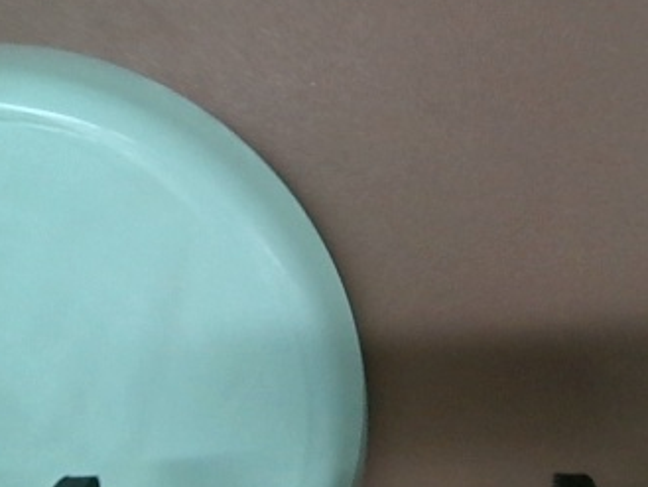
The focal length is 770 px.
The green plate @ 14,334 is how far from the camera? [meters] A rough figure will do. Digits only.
0.20

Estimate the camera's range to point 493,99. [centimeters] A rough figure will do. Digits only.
21

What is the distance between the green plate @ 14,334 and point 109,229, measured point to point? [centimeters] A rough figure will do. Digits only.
4

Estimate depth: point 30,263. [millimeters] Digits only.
201

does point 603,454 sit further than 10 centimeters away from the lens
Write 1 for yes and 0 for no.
1

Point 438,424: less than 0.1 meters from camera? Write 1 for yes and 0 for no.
0

